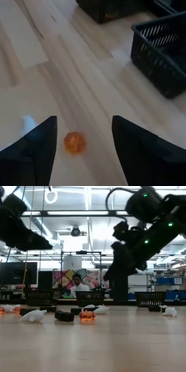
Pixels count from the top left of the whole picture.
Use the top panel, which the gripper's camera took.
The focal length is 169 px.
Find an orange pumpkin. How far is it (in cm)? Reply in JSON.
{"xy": [75, 143], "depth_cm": 17.9}
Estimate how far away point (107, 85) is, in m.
0.232
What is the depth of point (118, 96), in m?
0.223
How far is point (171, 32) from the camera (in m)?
0.270
